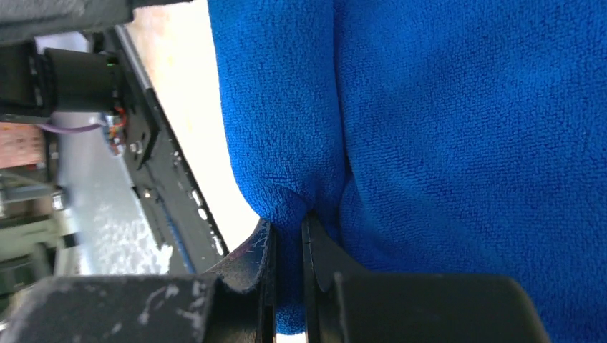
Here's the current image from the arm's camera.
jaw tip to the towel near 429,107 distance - 76 mm
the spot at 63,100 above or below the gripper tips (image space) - above
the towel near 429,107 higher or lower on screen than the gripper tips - higher
